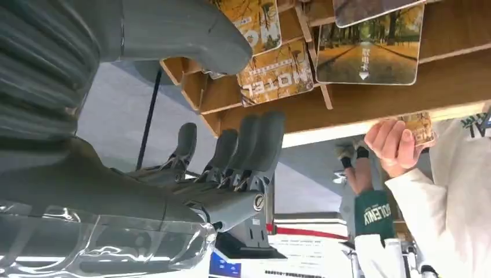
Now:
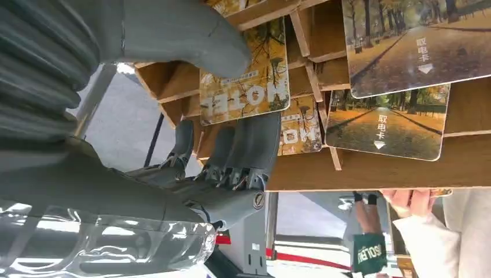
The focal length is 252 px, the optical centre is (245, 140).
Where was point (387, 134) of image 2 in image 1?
[370, 66]
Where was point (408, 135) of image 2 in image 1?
[388, 65]
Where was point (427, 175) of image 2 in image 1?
[407, 104]
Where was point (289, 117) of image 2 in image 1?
[283, 63]
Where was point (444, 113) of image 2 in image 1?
[418, 41]
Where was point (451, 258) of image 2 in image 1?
[438, 211]
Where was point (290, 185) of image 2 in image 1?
[287, 129]
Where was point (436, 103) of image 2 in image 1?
[411, 34]
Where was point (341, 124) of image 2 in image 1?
[329, 61]
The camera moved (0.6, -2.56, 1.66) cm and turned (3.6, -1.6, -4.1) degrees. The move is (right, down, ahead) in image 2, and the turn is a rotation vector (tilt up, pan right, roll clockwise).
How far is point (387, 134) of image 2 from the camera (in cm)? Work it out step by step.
Same point in image 1: (370, 66)
Lens distortion: small
With the camera's turn undone = (370, 66) rotated by (-3.6, 1.6, 4.1) degrees = (381, 91)
Disparity in y = 91 - 134 = -43 px
Pixels from centre = 91 - 140 = -49 px
Depth = (focal length * move down - pixels from centre * move ahead) / disparity = (252 * (-2.56) - (-49) * 1.66) / (-43) = (-645.12 - (-81.34)) / (-43) = -563.78 / (-43) = 13.1 cm
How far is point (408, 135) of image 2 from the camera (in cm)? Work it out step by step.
Same point in image 1: (388, 65)
Lens distortion: small
With the camera's turn undone = (388, 65) rotated by (-3.6, 1.6, 4.1) degrees = (400, 91)
Disparity in y = 91 - 135 = -44 px
Pixels from centre = 91 - 140 = -49 px
Depth = (focal length * move down - pixels from centre * move ahead) / disparity = (252 * (-2.56) - (-49) * 1.66) / (-44) = (-645.12 - (-81.34)) / (-44) = -563.78 / (-44) = 12.8 cm
